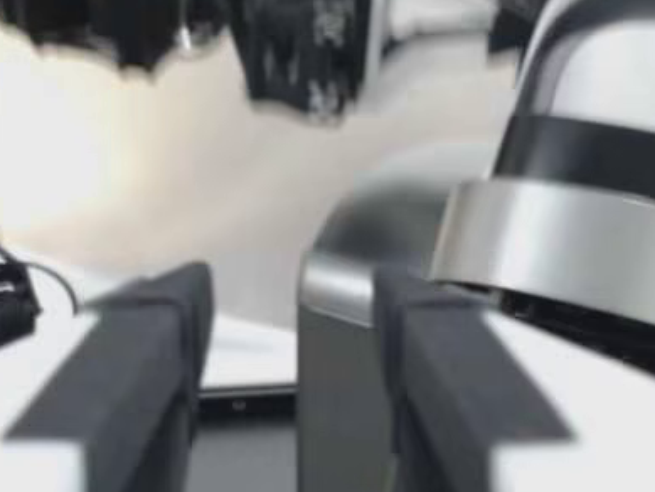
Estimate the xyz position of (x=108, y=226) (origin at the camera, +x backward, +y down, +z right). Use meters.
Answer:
(-0.956, -0.017, -0.195)

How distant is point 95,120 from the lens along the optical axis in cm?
92.0

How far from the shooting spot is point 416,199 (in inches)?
16.68

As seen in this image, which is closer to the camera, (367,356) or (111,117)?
(367,356)

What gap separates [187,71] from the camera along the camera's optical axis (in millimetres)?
901

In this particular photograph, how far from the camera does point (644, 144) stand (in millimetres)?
284

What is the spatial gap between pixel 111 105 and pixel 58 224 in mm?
124

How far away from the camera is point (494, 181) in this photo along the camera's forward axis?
300 millimetres

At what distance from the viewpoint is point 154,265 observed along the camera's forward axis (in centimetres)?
96.5

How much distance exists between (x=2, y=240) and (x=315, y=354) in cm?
62.4

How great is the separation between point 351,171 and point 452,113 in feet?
0.321

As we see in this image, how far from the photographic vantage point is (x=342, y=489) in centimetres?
42.2

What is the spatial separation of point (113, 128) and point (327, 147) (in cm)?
18.4

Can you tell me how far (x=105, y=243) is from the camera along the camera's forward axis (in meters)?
0.961

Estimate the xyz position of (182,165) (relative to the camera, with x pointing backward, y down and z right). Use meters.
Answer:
(-0.931, -0.069, -0.125)

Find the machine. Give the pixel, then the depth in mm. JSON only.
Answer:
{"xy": [637, 228], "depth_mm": 282}

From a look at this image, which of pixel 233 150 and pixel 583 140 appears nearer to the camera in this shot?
pixel 583 140

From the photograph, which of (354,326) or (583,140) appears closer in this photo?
(583,140)
